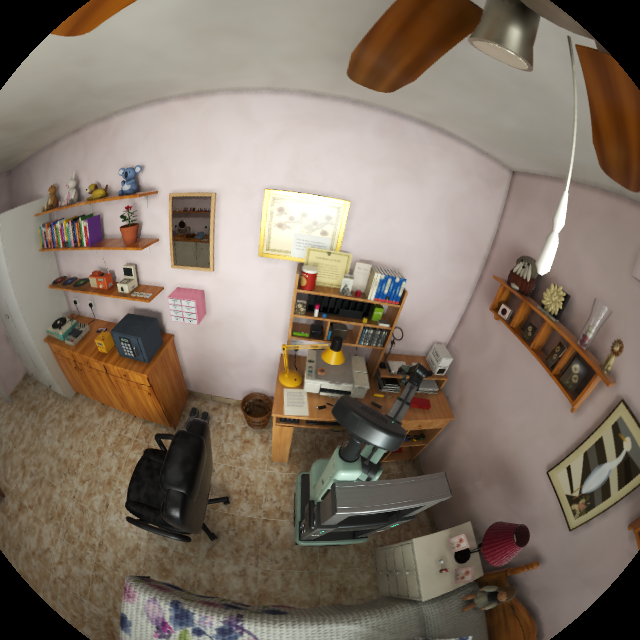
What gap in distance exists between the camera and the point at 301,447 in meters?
1.881

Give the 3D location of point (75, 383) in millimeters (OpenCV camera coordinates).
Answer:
(-2464, 640, 1412)

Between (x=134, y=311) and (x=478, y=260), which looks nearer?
(x=478, y=260)

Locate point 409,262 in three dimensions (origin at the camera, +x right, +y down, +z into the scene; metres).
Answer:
(0.572, -0.367, 1.414)

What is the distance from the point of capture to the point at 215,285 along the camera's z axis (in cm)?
146.2

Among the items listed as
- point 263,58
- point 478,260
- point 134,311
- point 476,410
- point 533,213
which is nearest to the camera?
point 263,58

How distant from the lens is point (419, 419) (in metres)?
1.419

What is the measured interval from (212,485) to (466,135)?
9.528 ft

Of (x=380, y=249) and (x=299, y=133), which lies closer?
(x=299, y=133)

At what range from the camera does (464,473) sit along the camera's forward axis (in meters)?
1.215

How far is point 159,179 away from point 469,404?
255.0cm

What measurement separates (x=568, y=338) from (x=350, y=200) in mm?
1313

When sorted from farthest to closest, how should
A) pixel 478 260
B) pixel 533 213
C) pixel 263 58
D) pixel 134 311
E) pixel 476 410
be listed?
1. pixel 134 311
2. pixel 478 260
3. pixel 476 410
4. pixel 533 213
5. pixel 263 58

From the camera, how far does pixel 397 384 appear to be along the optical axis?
5.270 ft

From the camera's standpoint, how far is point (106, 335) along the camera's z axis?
1288 millimetres

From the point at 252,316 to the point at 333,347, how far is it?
2.038ft

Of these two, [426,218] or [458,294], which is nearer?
[426,218]

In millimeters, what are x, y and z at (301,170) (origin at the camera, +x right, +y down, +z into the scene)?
(-100, -810, 1108)

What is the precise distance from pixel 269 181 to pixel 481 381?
182.5 centimetres

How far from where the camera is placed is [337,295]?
1332mm

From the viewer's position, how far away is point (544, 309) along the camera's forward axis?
822 millimetres

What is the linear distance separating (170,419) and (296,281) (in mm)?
1600

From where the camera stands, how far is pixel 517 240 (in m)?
1.077
